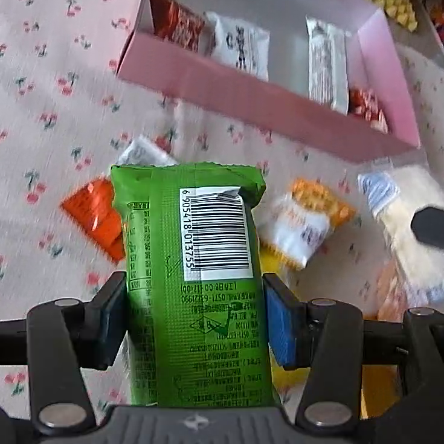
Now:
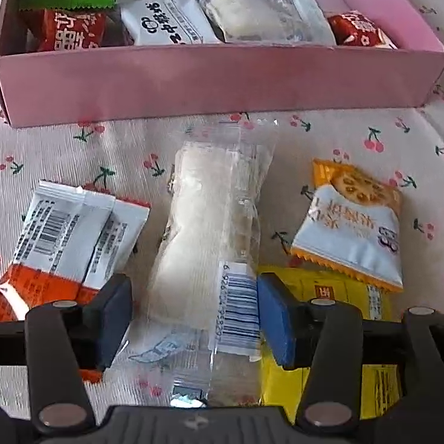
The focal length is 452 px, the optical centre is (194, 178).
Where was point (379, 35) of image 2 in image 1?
[379, 116]
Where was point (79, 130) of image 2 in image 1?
[162, 98]
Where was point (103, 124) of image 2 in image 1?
[178, 101]
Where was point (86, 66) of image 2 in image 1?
[189, 62]
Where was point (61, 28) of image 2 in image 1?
[180, 23]
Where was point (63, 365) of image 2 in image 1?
on the gripper
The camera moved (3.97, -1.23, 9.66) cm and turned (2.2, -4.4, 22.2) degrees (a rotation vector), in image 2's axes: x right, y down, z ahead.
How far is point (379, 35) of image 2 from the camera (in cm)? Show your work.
Same point in image 1: (379, 116)
Lens distortion: too large to triangulate
Depth ≈ 25.5 cm
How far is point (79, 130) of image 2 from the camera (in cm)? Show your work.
Same point in image 1: (162, 98)
Lens distortion: small
Without the rotation = (162, 98) rotated by (-2.2, 4.4, -22.2) degrees = (172, 127)
Shift in x = 172 - 79 = 93 px
Pixels from centre = 172 - 194 = -22 px
Depth = (focal length × move right - pixels from centre × move ahead) / shift = (452 × 3.97 - (-22) × 9.66) / 93 = (1794.44 - (-212.52)) / 93 = 2006.96 / 93 = 21.6 cm
